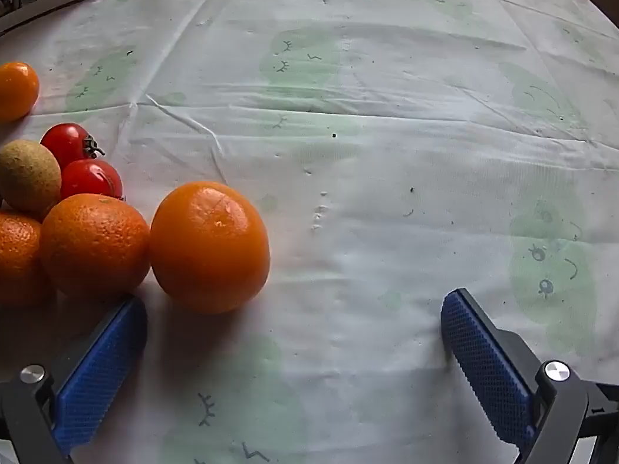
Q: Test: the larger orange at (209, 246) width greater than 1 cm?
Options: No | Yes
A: Yes
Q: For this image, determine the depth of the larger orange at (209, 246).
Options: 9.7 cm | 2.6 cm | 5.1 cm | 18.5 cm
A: 9.7 cm
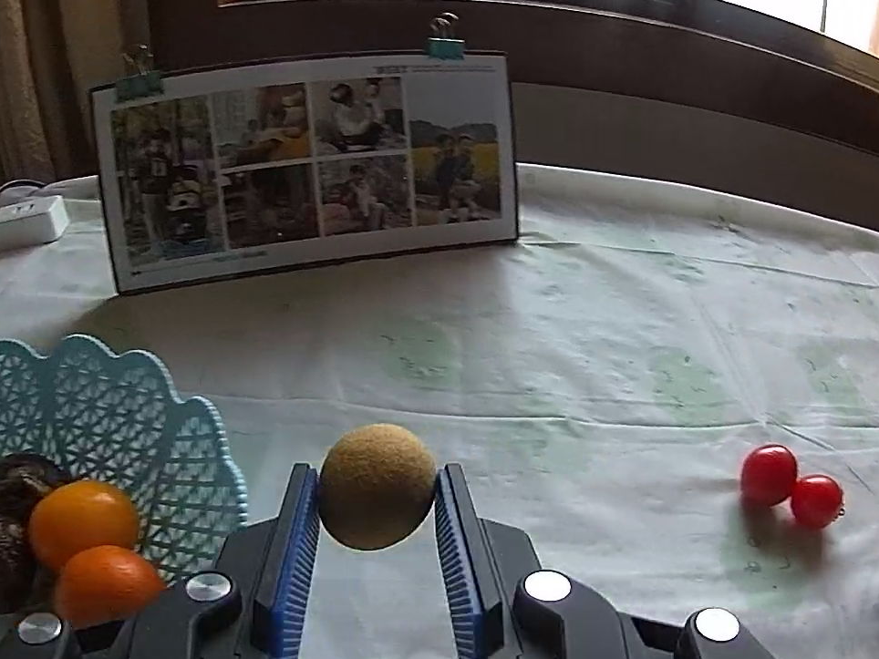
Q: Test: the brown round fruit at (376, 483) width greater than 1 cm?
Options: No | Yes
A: Yes
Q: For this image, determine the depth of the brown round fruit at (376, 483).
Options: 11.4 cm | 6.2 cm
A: 11.4 cm
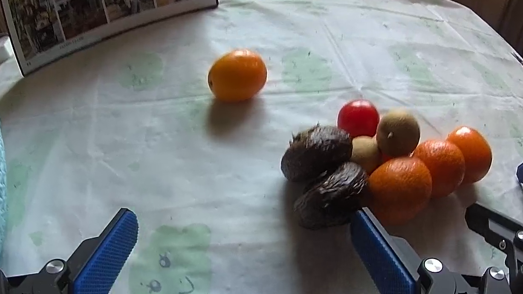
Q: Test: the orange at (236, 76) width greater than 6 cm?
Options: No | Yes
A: No
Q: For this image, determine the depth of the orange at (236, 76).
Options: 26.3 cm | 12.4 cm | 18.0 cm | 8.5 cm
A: 18.0 cm
